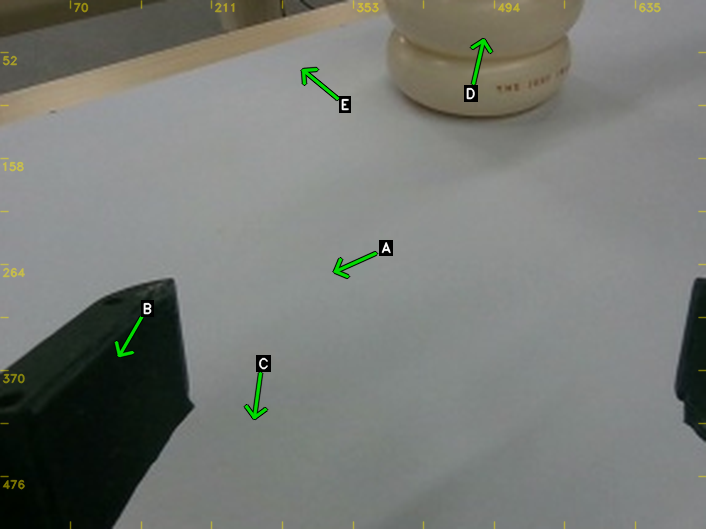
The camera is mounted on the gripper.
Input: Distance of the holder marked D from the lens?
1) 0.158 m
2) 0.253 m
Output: 2
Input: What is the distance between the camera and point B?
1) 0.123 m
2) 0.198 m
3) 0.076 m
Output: 3
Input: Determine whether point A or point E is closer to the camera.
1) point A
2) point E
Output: 1
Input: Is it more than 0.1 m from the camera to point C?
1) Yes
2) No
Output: 1
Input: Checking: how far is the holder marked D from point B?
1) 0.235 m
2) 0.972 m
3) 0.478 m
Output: 1
